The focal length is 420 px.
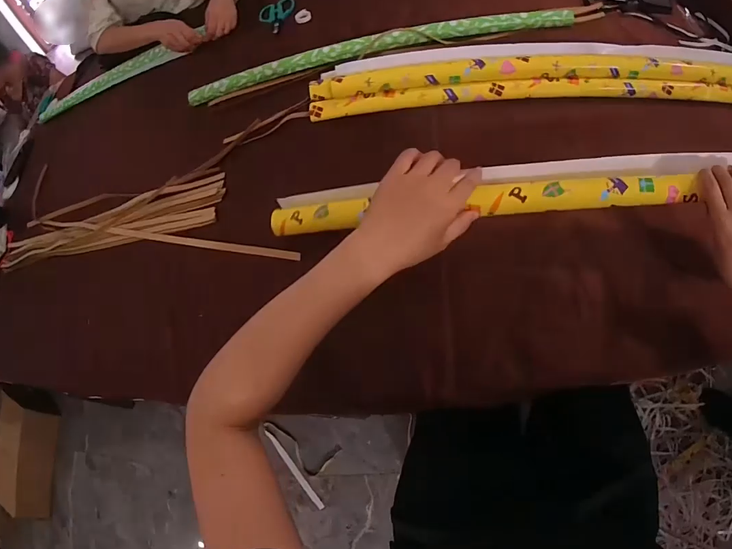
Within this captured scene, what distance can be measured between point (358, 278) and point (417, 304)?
123mm

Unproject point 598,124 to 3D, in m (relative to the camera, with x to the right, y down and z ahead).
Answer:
(0.305, -0.203, 0.470)

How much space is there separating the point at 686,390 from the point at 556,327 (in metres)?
0.88

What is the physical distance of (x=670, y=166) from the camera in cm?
33.5

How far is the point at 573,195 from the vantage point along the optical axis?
0.37 metres

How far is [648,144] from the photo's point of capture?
16.72 inches

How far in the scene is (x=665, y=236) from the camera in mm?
399

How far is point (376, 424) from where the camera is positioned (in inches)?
45.45

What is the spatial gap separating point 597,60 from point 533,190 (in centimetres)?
26.9

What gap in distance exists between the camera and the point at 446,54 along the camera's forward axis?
51.7 centimetres

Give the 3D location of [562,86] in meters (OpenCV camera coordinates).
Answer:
(0.262, -0.261, 0.488)

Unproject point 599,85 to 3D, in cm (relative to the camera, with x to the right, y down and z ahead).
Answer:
(31.4, -26.6, 47.0)

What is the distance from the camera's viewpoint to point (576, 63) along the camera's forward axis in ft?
1.54

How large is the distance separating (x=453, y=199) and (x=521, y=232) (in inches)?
5.24

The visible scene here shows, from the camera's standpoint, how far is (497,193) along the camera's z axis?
410 mm

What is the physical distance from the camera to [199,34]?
2.520ft

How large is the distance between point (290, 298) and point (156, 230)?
1.298ft
